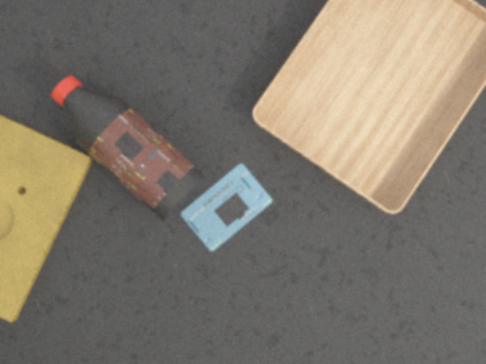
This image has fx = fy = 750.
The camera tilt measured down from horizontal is 88 deg.
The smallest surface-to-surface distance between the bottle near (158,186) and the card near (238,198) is 0.6 cm.
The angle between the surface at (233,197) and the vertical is 90 deg.
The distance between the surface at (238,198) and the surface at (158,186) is 10.1 cm.
